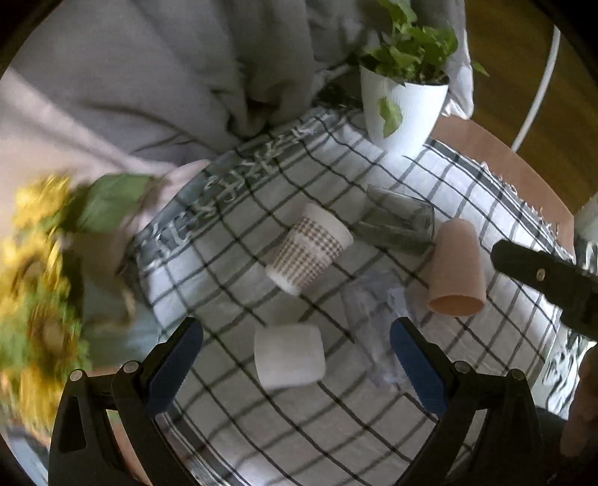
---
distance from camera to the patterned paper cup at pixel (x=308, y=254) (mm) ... 246
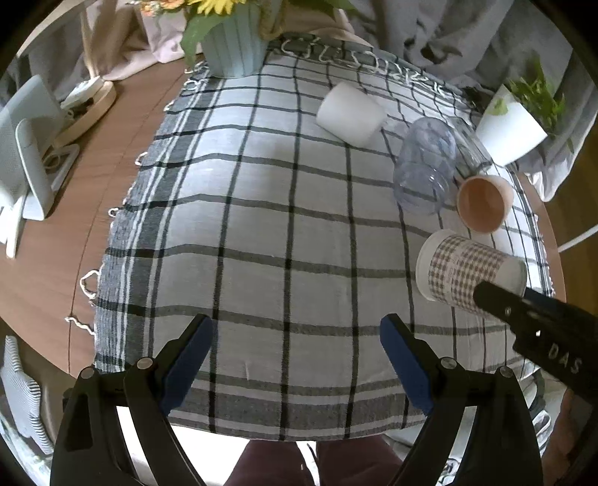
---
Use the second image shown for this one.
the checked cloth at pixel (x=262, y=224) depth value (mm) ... 209
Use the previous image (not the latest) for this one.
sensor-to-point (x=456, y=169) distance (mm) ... 324
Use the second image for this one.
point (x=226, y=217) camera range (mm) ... 207
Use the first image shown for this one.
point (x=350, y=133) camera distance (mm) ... 387
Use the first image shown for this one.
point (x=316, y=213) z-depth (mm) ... 250
